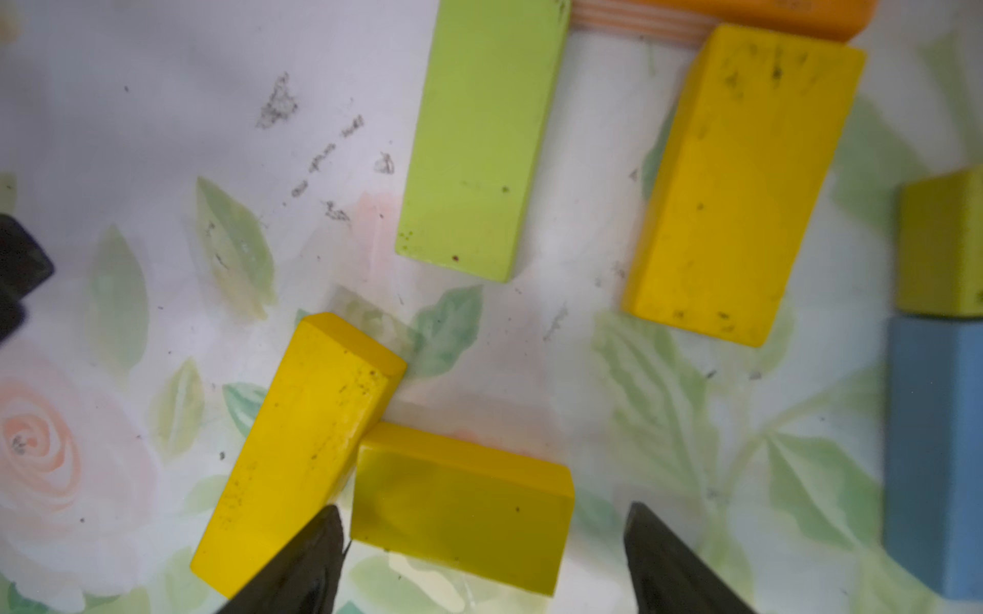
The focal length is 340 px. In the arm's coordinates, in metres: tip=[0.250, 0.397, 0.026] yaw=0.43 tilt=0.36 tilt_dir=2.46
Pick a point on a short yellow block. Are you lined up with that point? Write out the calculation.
Short yellow block: at (463, 509)
Where the gripper would land: (485, 514)
Gap right in the image ~ -0.006 m
Gap up in the image ~ 0.002 m
Image right, in the arm's axes = (cos(yaw), sin(yaw)) = (cos(0.43), sin(0.43)) = (0.909, 0.417)
Image up, in the arm's axes = (-sin(yaw), cos(yaw)) = (-0.417, 0.909)
Move = gap right * image right + gap up * image up = -0.006 * (0.909, 0.417) + 0.002 * (-0.417, 0.909) = (-0.006, -0.001) m
Goal = tip + move = (0.250, 0.397) + (-0.006, -0.001) = (0.244, 0.396) m
Length of the move = sqrt((-0.006)**2 + (-0.001)**2) = 0.006 m
Lined up (within 0.02 m)? 0.006 < 0.02, so yes
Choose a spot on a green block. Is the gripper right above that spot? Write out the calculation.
Green block: at (478, 132)
Where the gripper would land: (485, 514)
Gap right in the image ~ -0.002 m
Gap up in the image ~ 0.092 m
Image right, in the arm's axes = (cos(yaw), sin(yaw)) = (cos(0.43), sin(0.43)) = (0.909, 0.417)
Image up, in the arm's axes = (-sin(yaw), cos(yaw)) = (-0.417, 0.909)
Move = gap right * image right + gap up * image up = -0.002 * (0.909, 0.417) + 0.092 * (-0.417, 0.909) = (-0.040, 0.083) m
Goal = tip + move = (0.250, 0.397) + (-0.040, 0.083) = (0.210, 0.480) m
Length of the move = sqrt((-0.040)**2 + 0.083**2) = 0.092 m
Lined up (within 0.02 m)? 0.092 >= 0.02, so no
